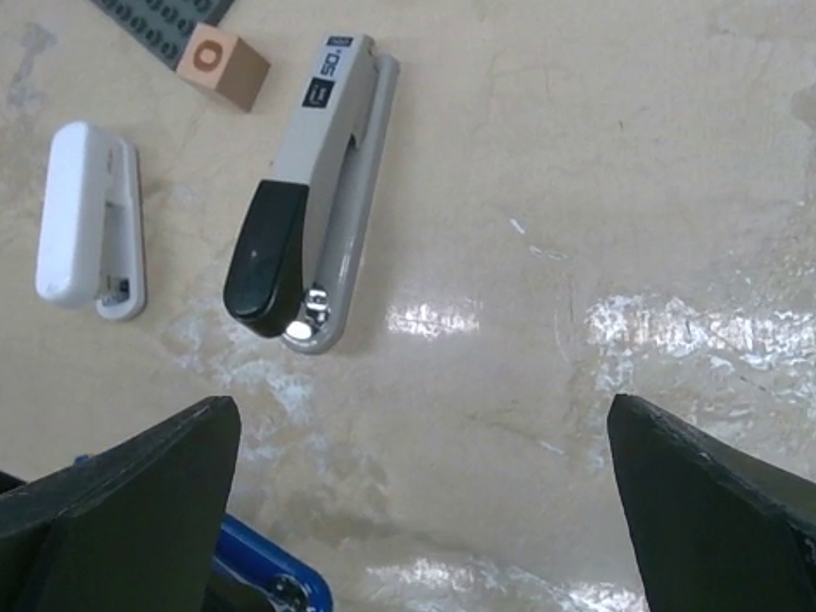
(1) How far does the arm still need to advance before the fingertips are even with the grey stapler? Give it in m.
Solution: 0.134 m.
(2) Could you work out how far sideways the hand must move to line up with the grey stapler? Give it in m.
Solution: Left 0.053 m.
